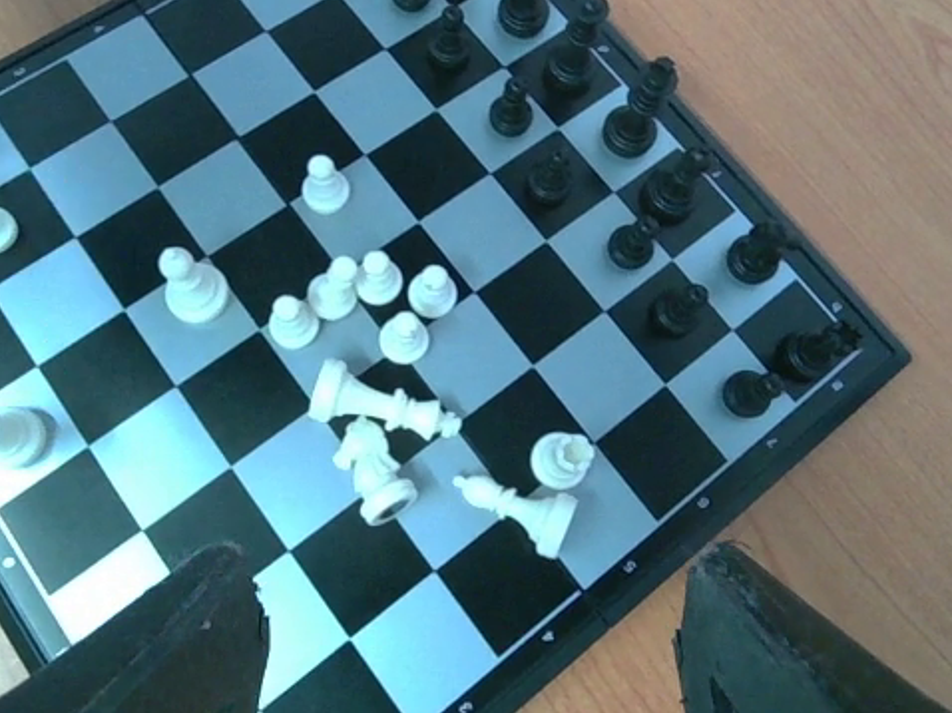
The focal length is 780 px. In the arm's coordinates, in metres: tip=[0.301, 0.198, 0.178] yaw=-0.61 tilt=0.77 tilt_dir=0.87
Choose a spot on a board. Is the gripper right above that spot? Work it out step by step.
Board: at (158, 126)
Where the gripper would land: (427, 574)
Gap right in the image ≈ -0.099 m
Gap up in the image ≈ 0.148 m
Image right, in the arm's axes = (cos(yaw), sin(yaw)) = (cos(-0.61), sin(-0.61)) = (0.820, -0.573)
Image up, in the arm's axes = (-sin(yaw), cos(yaw)) = (0.573, 0.820)
Move = gap right × image right + gap up × image up = -0.099 × (0.820, -0.573) + 0.148 × (0.573, 0.820) = (0.004, 0.178) m
New position = tip + move = (0.301, 0.198) + (0.004, 0.178) = (0.305, 0.376) m
Length of the move = √(0.004² + 0.178²) = 0.178 m
Lined up (within 0.02 m)? 0.178 ≥ 0.02, so no
